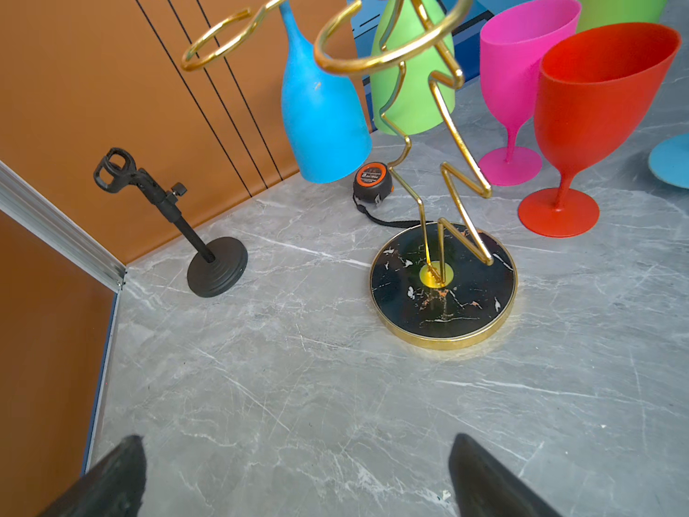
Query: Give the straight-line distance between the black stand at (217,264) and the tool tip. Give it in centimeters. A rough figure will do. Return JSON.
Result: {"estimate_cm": 44}
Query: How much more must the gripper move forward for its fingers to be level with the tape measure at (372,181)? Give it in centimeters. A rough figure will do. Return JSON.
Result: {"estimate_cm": 41}
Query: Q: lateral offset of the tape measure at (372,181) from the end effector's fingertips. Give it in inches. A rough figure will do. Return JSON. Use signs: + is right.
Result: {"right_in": 4}
